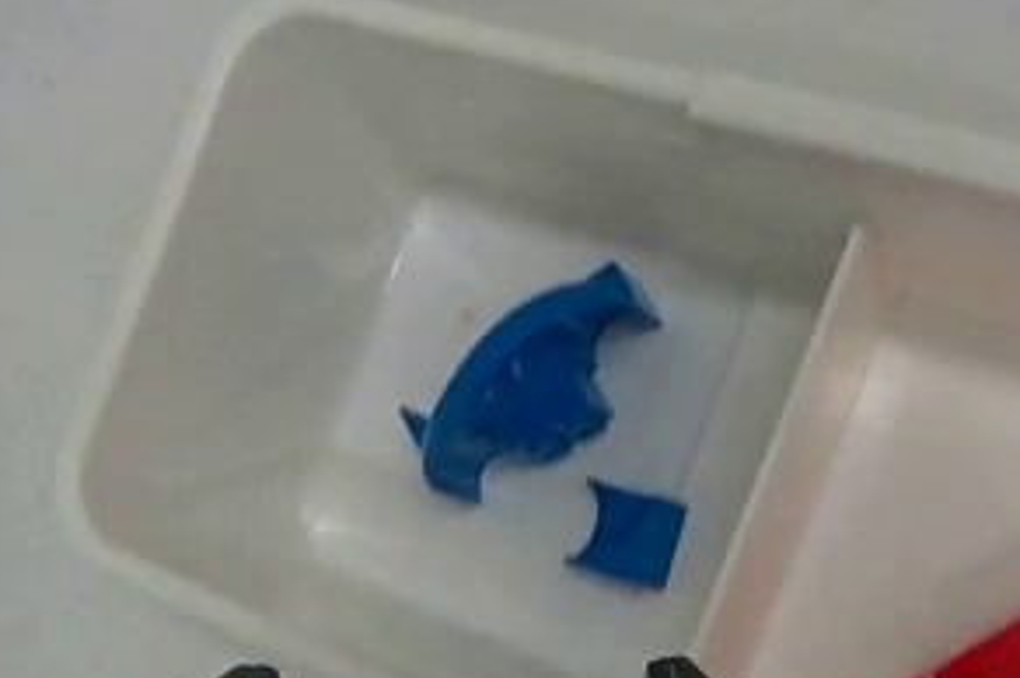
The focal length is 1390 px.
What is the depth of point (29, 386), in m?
0.307
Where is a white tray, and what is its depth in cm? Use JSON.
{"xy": [200, 302], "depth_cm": 23.3}
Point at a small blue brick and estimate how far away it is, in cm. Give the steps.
Location: (620, 532)
Edges: (615, 580), (639, 492)
Apparent span = √((639 − 615)² + (580 − 492)²) = 91 px
Physical span ≈ 1.6 cm
Depth = focal length × physical span / apparent span = 1390 × 1.6 / 91 = 24.4 cm
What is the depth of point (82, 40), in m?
0.314
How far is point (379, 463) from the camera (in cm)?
26.9
